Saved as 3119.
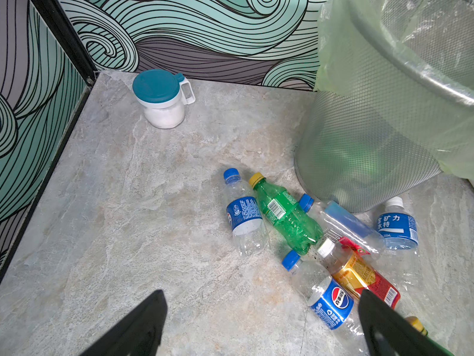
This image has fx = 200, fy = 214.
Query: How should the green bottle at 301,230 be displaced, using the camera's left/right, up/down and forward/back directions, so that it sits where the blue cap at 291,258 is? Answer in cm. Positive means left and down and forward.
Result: [+1.8, +4.0, -1.2]
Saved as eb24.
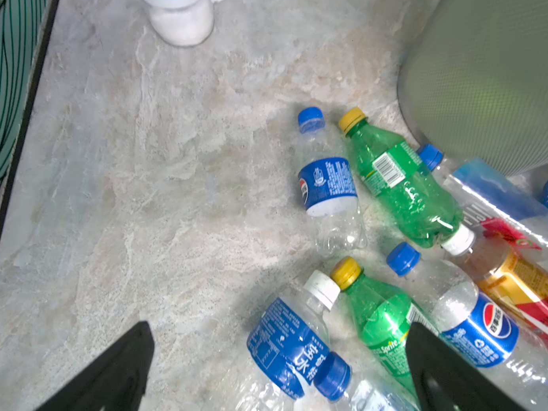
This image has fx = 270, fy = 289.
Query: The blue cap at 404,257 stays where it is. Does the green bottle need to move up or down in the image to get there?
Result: down
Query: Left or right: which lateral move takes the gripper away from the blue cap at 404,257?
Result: left
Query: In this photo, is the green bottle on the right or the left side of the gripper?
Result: right
